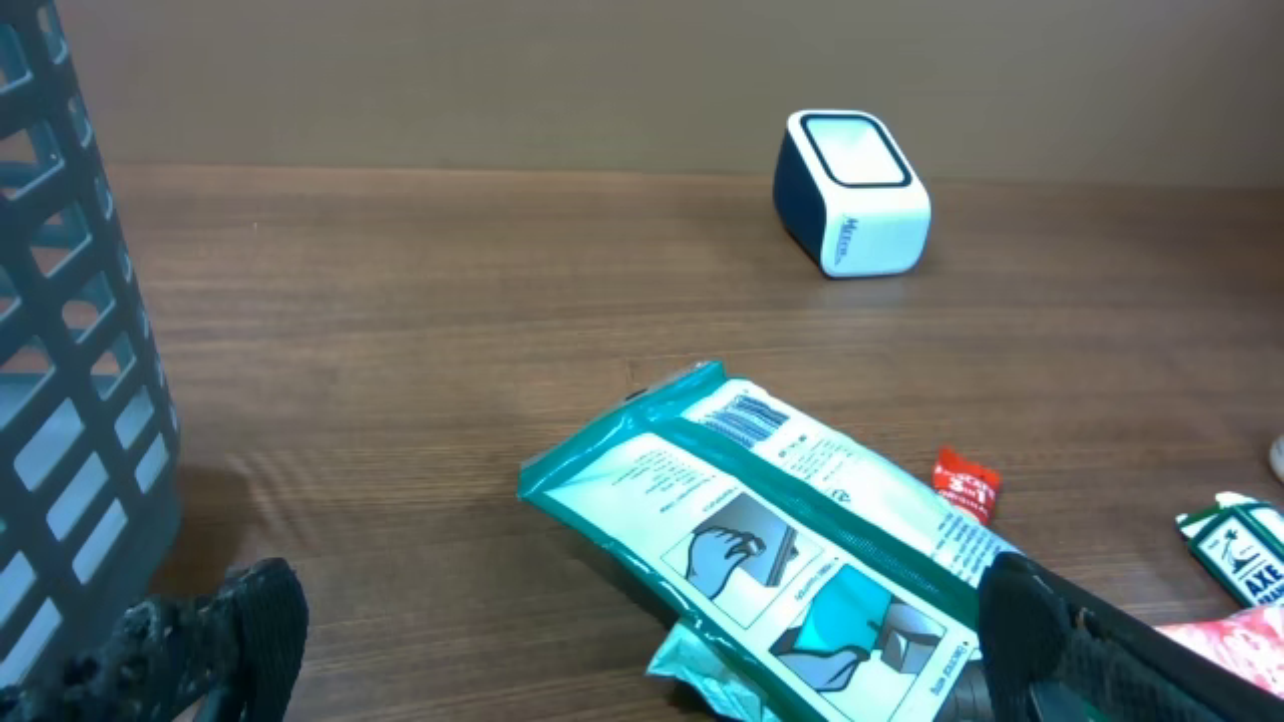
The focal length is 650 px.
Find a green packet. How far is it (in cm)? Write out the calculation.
Pixel: (795, 564)
Opposite edges: (624, 405), (954, 686)
Size in pixels = √((954 - 624)² + (686 - 405)²) = 433 px
Real size ≈ 16.9 cm
Distance = focal length · real size / size in pixels = 650 · 16.9 / 433 = 25.4 cm
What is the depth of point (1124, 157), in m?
0.691
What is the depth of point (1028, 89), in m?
0.625
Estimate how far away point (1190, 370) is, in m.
0.438
